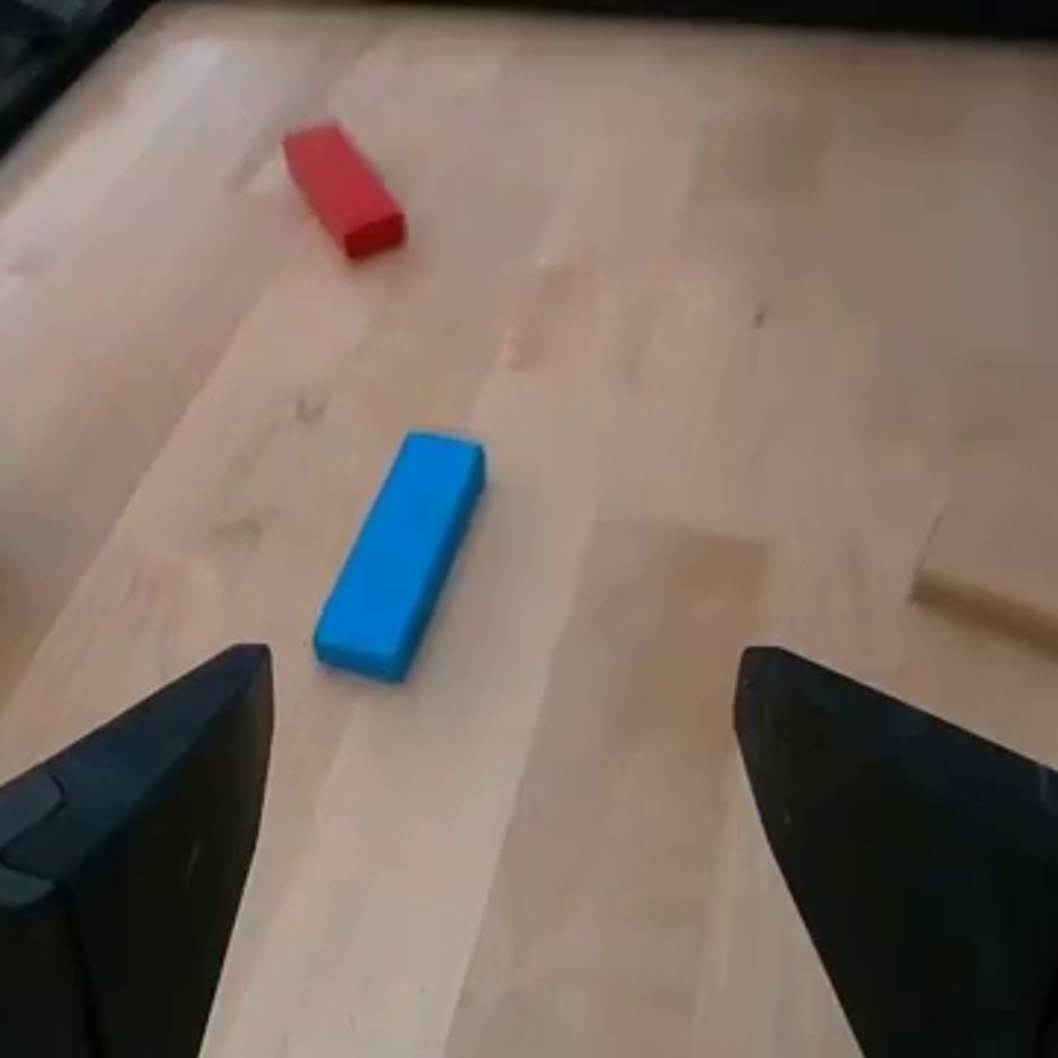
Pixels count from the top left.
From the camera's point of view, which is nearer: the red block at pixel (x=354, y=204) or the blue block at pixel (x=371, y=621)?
The blue block
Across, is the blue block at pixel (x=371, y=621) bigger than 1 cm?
Yes
